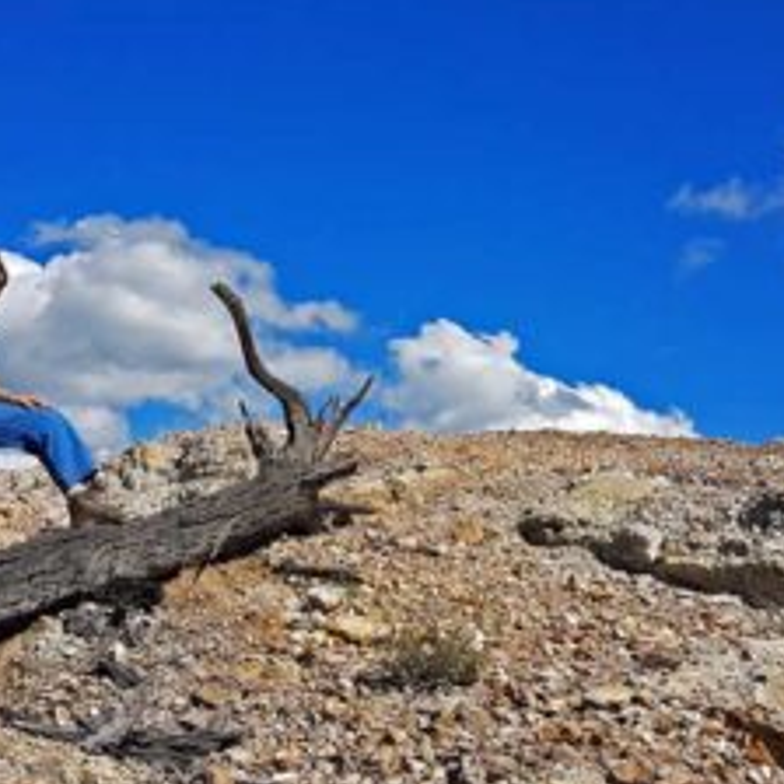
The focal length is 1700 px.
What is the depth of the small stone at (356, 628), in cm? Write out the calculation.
Endpoints: (323, 622), (388, 635)
Real size ≈ 30.2 cm
Size in pixels = √((388 - 323)² + (635 - 622)²) = 66 px
Depth = focal length · real size / size in pixels = 1700 · 30.2 / 66 = 777.9 cm
